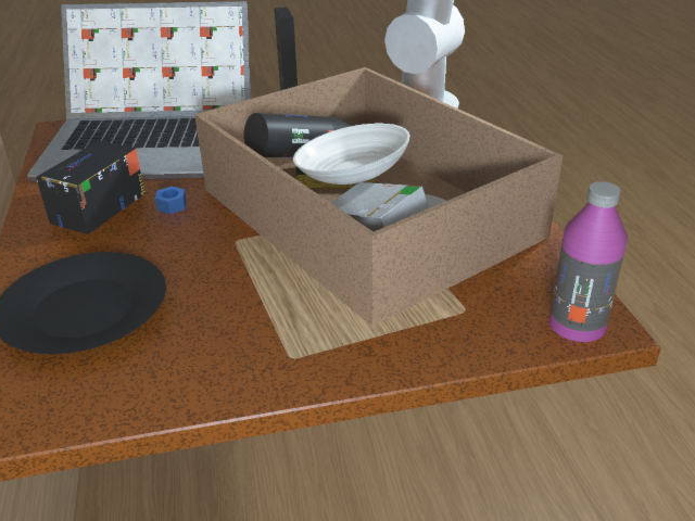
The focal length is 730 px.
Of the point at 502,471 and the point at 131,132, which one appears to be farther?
the point at 502,471

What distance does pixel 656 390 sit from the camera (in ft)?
5.61

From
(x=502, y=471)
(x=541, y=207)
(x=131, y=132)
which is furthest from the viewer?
(x=502, y=471)

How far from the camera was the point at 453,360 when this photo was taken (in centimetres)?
77.5

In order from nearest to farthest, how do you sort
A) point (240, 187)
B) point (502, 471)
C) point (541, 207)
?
point (541, 207), point (240, 187), point (502, 471)

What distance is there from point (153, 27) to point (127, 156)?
14.21 inches

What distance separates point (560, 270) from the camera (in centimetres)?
77.3

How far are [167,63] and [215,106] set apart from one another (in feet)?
0.36

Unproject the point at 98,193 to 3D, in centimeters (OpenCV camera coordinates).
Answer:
(-33.6, -9.0, 99.5)

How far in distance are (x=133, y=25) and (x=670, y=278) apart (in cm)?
158.7

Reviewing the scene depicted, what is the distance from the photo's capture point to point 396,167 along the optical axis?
3.720 ft

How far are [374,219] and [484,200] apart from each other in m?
0.13

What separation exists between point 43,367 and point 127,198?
338mm

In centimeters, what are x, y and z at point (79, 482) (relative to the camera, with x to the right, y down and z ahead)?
(-55.4, 46.0, 153.0)

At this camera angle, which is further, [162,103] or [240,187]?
[162,103]

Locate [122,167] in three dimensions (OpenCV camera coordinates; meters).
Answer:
(-0.313, -0.129, 1.026)

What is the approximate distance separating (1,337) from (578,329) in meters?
0.62

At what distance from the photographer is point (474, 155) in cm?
102.3

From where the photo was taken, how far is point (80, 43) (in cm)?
128.1

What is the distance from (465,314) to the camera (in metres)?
0.84

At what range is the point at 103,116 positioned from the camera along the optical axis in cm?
128.8

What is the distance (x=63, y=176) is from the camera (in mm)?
976
